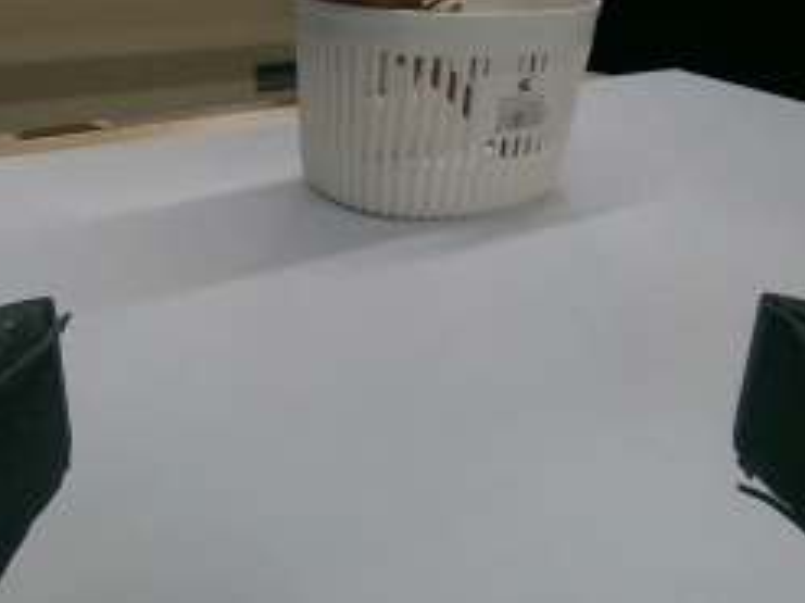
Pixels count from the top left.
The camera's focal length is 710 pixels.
Find the true width of the basket. Measure in inches. Format: JSON
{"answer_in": 3.8}

How long is the basket, as best you can tell? Measure in inches. Format: JSON
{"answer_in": 5.4}

